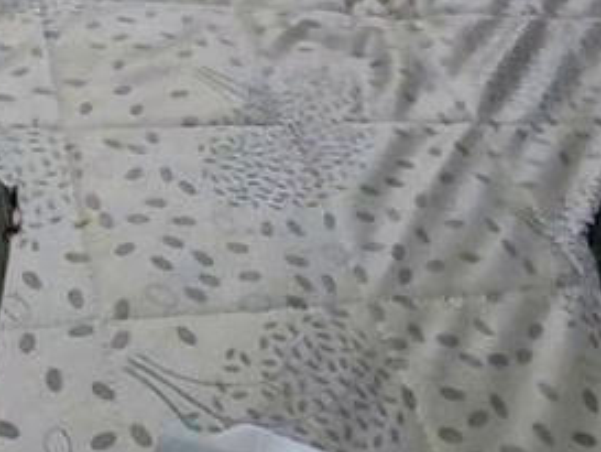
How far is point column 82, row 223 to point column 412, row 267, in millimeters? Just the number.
126
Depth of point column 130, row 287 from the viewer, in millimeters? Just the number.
309
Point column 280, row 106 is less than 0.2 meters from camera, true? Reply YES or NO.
NO
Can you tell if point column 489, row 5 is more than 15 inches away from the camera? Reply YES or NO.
YES
